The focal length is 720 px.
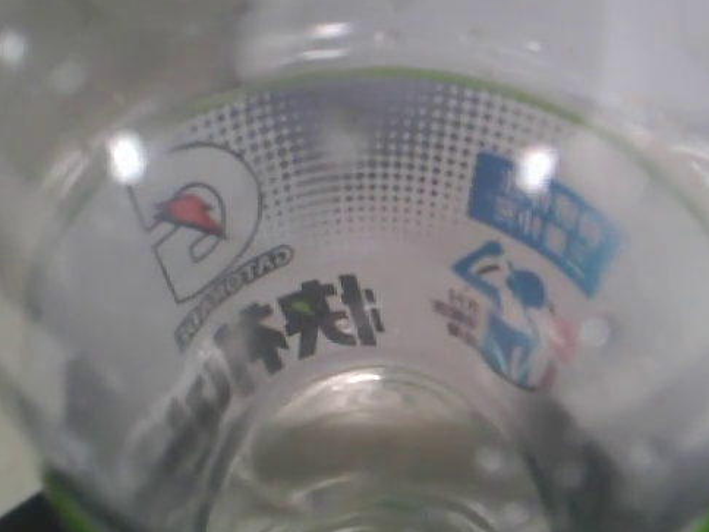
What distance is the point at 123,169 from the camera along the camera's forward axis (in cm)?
24.9

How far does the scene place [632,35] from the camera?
0.885 feet

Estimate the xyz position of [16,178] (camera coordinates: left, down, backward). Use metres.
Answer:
(0.117, -0.031, -0.254)

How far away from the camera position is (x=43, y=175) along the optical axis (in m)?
0.254

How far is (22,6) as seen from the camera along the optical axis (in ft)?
0.941

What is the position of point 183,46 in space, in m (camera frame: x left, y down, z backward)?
(0.066, -0.085, -0.278)

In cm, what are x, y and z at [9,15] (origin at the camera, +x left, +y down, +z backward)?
(13.5, -9.9, -28.5)

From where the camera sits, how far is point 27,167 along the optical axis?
256 millimetres

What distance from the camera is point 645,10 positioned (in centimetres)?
27.4

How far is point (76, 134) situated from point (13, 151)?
0.073 feet

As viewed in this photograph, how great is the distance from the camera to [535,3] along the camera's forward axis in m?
0.279

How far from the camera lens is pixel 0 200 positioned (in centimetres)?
25.0

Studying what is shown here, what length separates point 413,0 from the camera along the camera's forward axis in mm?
285
